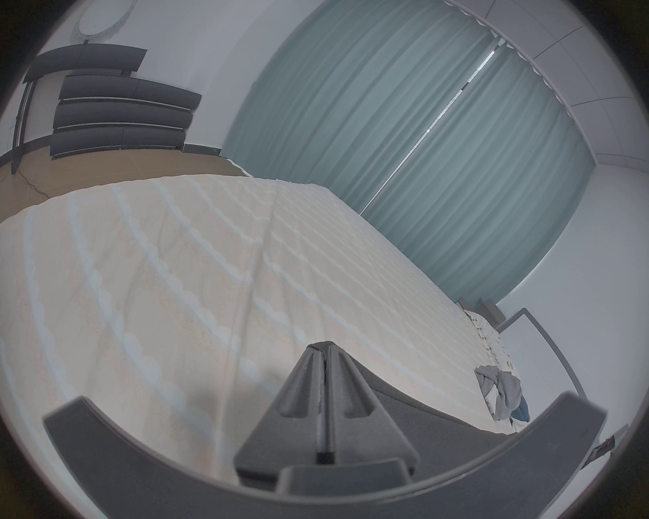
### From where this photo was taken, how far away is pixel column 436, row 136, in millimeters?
Approx. 1034 millimeters

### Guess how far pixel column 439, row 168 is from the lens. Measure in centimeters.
Approx. 112.3 centimeters

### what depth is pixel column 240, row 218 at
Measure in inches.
Approx. 12.9 inches

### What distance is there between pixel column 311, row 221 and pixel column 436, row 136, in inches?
Approx. 53.0 inches

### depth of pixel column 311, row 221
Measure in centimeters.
Approx. 53.6 centimeters

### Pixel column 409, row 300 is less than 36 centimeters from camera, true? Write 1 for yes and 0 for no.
0

